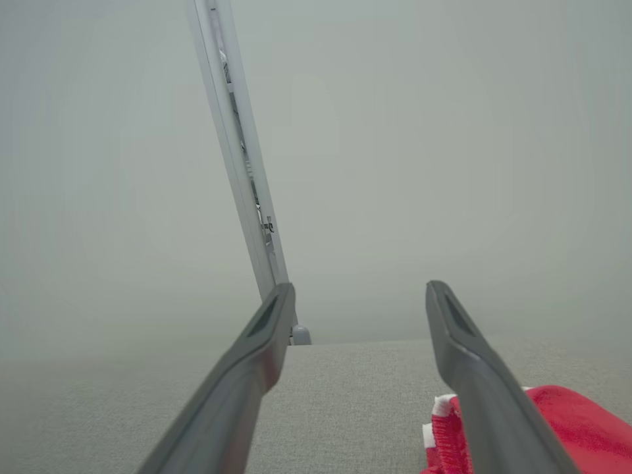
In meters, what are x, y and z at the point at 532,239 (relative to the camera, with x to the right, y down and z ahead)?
(0.433, 0.004, 0.602)

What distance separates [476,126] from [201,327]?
0.763 meters

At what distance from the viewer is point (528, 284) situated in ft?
2.027

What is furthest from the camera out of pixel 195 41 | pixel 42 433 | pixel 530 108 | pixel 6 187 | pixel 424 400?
pixel 6 187

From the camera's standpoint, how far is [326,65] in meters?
0.655

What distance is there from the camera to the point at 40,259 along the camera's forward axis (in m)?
0.910

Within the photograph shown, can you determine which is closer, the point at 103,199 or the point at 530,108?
the point at 530,108

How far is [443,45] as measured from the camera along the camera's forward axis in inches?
23.27

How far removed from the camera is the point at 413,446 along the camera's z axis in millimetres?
246

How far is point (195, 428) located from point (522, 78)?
0.719 metres

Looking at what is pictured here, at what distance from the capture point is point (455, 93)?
23.69 inches

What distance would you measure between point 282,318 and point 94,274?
94.8 cm

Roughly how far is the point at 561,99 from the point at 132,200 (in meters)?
0.922

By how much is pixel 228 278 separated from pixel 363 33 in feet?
1.910

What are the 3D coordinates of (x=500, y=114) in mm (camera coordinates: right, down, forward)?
(344, -230, 586)

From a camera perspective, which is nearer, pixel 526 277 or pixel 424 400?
pixel 424 400

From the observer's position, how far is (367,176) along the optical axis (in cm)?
67.3

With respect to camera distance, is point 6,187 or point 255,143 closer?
point 255,143

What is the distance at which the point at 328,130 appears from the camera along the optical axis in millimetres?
679

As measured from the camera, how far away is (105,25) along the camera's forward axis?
0.750 meters

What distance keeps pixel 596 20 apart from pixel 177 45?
2.582 feet

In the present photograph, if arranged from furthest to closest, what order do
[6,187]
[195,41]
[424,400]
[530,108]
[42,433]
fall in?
[6,187] > [195,41] > [530,108] > [42,433] > [424,400]

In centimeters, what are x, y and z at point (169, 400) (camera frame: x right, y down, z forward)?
(-17.3, 19.4, 39.0)
